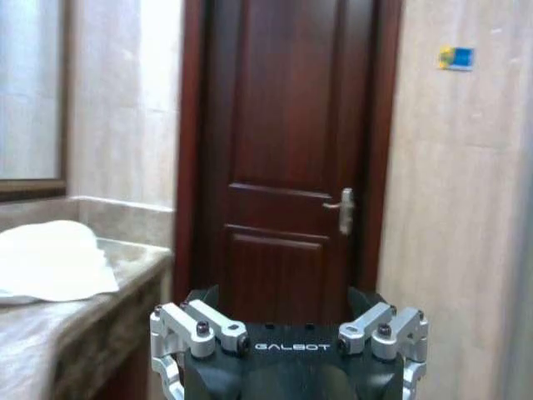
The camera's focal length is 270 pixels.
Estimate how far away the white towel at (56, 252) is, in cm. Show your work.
Real size ≈ 19.4 cm
Edges: (55, 221), (59, 301)
Apparent size = √((59 - 55)² + (301 - 221)²) = 80 px
Distance from the camera = focal length × real size / apparent size = 270 × 19.4 / 80 = 65.5 cm
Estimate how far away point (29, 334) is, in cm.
50.8
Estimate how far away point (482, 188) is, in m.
1.01
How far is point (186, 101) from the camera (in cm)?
99.3
